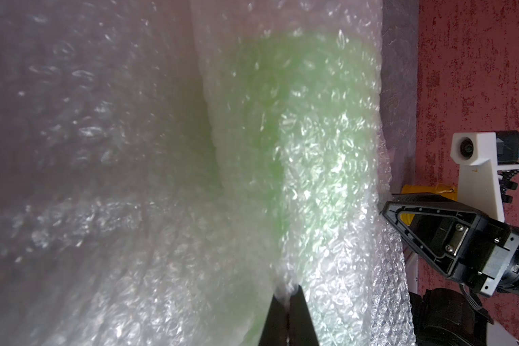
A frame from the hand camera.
finger alignment to the wrap at (287,288): Left 0 millimetres / up 13 millimetres.
